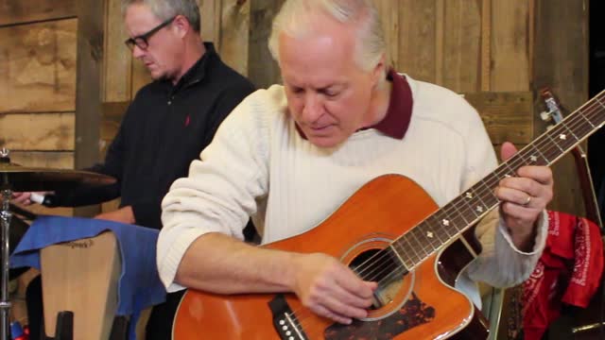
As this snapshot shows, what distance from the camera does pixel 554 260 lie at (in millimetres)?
1787

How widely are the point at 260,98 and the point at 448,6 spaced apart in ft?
3.21

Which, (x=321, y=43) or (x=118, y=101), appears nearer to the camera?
(x=321, y=43)

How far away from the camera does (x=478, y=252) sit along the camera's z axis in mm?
1332

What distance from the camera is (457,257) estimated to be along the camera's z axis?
4.20 feet

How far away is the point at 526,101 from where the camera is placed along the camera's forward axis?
2043 mm

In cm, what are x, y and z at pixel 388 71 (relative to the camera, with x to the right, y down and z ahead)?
(19, -22, 148)

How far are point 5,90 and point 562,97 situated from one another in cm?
241

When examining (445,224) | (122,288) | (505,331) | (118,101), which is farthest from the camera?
(118,101)

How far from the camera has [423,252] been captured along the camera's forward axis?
47.6 inches

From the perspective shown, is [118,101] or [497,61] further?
[118,101]

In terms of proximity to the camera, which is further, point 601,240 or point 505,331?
point 505,331

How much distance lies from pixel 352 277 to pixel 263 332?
19 centimetres

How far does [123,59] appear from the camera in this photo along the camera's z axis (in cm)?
279

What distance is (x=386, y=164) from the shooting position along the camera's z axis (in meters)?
1.38

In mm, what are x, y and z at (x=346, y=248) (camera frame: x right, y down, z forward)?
(82, 147, 1258)

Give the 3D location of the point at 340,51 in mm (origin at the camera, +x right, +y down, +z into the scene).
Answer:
(71, -221, 1260)

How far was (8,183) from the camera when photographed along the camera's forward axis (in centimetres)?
184

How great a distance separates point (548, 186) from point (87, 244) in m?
1.13

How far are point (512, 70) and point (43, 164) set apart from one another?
2031 mm

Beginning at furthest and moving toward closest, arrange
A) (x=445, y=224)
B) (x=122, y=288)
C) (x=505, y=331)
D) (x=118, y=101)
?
(x=118, y=101) > (x=505, y=331) > (x=122, y=288) > (x=445, y=224)

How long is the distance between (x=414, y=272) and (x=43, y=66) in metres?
2.32

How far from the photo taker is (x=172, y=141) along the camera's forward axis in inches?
86.0
